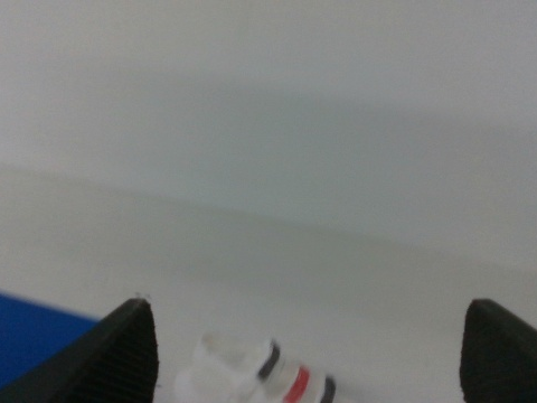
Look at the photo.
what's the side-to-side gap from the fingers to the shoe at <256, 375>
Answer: 2.7 centimetres left
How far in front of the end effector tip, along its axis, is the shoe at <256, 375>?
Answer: 19.2 centimetres
